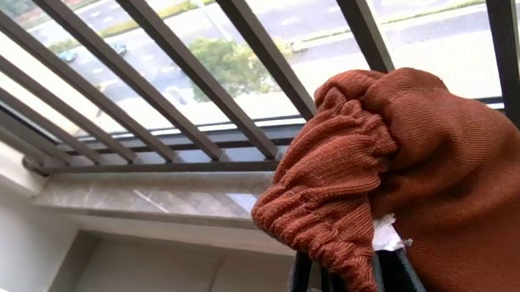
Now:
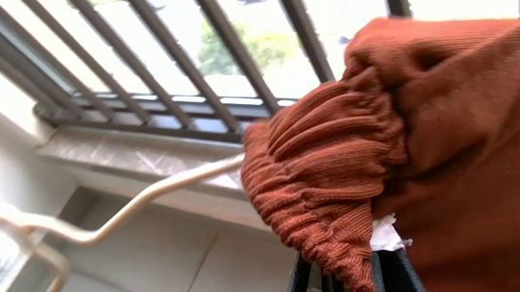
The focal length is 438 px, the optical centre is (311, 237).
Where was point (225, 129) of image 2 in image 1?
[209, 158]
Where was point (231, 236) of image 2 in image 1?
[233, 262]
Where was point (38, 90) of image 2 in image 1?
[23, 142]
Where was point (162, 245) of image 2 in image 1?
[167, 279]
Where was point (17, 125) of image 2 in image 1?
[9, 179]
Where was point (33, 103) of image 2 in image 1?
[20, 155]
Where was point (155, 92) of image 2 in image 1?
[133, 130]
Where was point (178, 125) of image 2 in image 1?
[163, 160]
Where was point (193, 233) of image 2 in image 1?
[196, 263]
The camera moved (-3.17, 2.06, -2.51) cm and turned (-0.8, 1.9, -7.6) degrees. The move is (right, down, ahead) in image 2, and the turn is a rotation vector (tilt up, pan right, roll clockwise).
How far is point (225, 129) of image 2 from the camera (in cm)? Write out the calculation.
In image 1: (209, 158)
Lens distortion: small
Corrected for the turn = (209, 158) rotated by (0.8, -1.9, 7.6) degrees = (205, 137)
Parallax in x = 205 - 225 = -20 px
Pixels from centre = 205 - 311 = -106 px
Depth = (focal length × move right - pixels from centre × move ahead) / parallax = (438 × (-3.17) - (-106) × (-2.51)) / (-20) = (-1388.46 - 266.06) / (-20) = -1654.52 / (-20) = 82.7 cm
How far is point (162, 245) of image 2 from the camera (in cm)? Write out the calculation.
In image 1: (167, 279)
Lens distortion: small
Corrected for the turn = (167, 279) rotated by (0.8, -1.9, 7.6) degrees = (147, 253)
Parallax in x = 147 - 162 = -15 px
Pixels from centre = 147 - 311 = -164 px
Depth = (focal length × move right - pixels from centre × move ahead) / parallax = (438 × (-3.17) - (-164) × (-2.51)) / (-15) = (-1388.46 - 411.64) / (-15) = -1800.1 / (-15) = 120.0 cm
